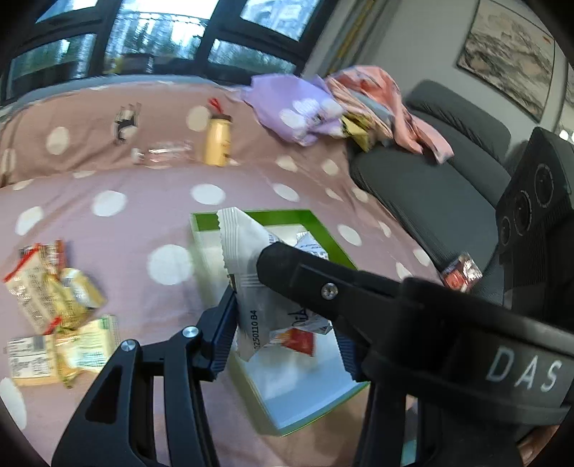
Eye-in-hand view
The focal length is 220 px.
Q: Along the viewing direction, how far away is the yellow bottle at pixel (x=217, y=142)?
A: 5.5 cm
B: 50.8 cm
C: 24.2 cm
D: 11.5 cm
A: B
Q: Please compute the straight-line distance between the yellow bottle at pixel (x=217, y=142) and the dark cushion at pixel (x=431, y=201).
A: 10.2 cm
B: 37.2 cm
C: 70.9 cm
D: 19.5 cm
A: C
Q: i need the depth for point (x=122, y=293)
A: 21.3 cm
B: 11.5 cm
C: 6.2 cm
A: A
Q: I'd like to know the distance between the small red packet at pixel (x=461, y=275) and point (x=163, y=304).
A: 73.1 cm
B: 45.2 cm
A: A
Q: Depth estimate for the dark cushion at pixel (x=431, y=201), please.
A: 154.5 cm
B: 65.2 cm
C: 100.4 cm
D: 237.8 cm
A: B
